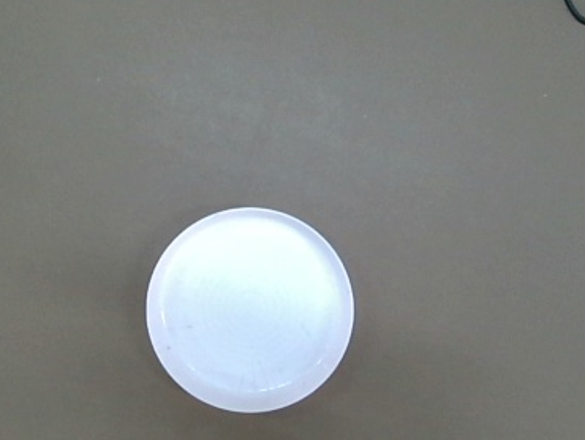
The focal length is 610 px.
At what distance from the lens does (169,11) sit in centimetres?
54.8

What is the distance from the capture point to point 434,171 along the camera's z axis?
0.564 metres

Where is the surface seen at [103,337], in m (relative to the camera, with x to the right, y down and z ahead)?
(-0.176, 0.110, 0.555)

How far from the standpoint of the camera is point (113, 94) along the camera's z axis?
54.8 cm

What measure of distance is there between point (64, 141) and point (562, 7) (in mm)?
459

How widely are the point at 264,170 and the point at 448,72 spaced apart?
0.184 m

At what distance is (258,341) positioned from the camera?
0.558 meters

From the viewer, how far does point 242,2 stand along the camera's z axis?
551 mm

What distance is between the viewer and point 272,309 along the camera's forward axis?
0.557 metres

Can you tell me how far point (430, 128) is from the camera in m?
0.562

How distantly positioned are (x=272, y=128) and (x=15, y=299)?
28.6 centimetres

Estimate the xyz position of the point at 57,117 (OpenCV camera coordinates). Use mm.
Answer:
(-213, -92, 547)

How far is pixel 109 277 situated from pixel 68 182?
94 millimetres

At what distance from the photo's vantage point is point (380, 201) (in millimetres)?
562

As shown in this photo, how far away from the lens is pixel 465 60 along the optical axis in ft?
1.843

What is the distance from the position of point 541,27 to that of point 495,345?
0.287m

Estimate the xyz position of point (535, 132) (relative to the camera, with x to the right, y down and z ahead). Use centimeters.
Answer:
(21.6, -7.8, 56.7)

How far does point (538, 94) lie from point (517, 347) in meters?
0.230
